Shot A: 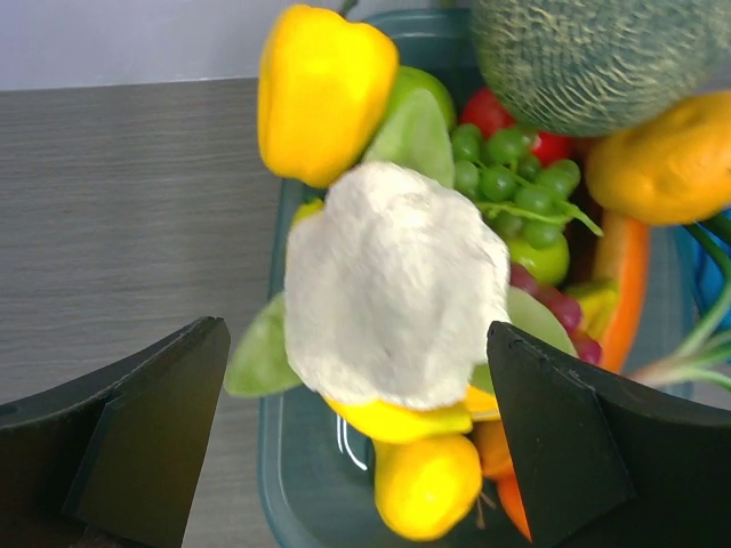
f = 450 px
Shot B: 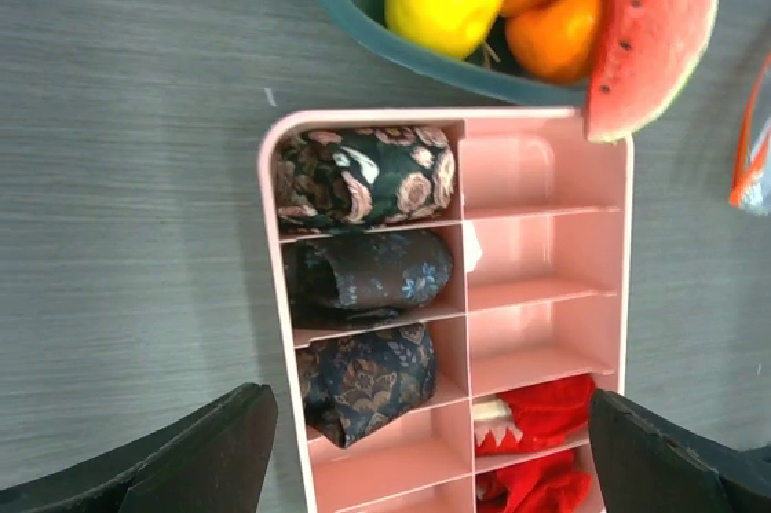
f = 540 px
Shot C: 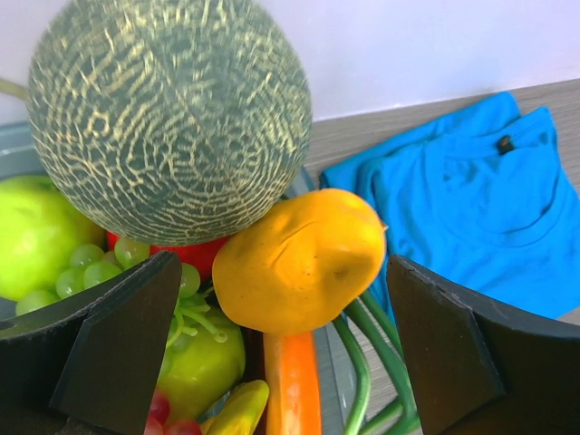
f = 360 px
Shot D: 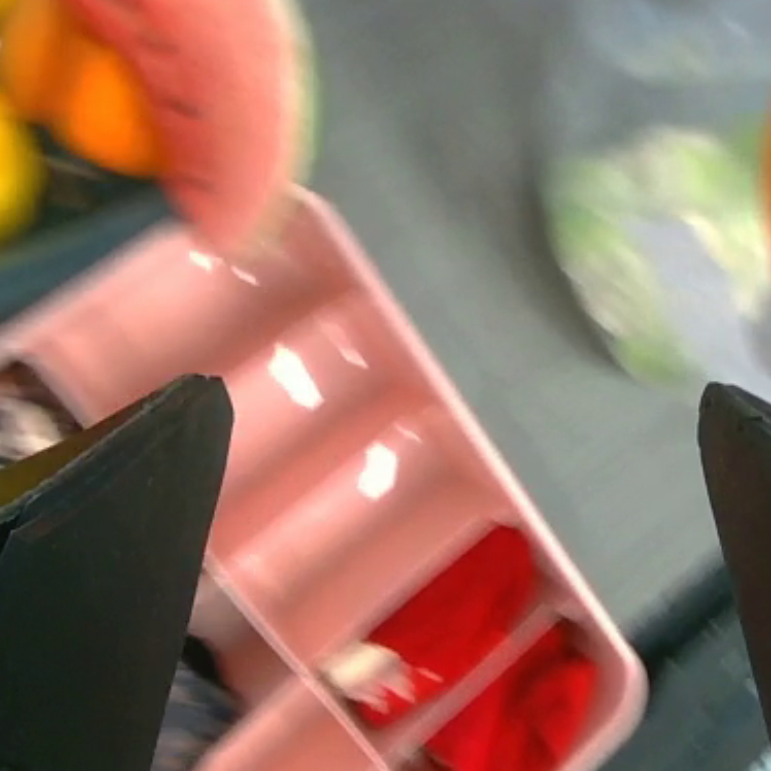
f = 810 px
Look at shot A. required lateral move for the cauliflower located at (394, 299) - Right.
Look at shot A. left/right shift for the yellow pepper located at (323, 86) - Left by 16 mm.
